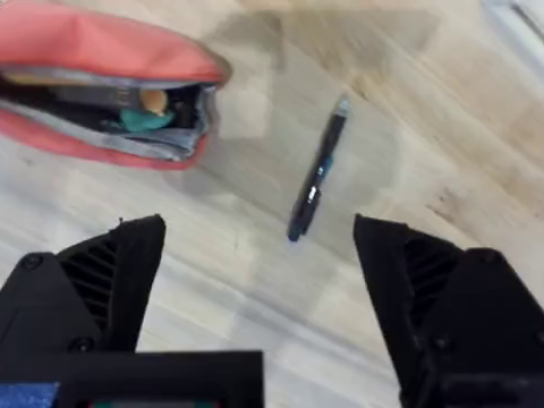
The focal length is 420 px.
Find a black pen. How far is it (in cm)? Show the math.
Pixel: (311, 194)
Edges: (292, 241), (348, 101)
Span in the image = √((348 - 292)² + (241 - 101)²) = 151 px
Physical span ≈ 13.9 cm
Depth = focal length · physical span / span in the image = 420 · 13.9 / 151 = 38.7 cm
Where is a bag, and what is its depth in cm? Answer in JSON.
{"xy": [68, 75], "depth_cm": 27.2}
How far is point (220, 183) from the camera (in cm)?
38.4
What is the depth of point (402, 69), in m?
0.356
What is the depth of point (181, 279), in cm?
41.8
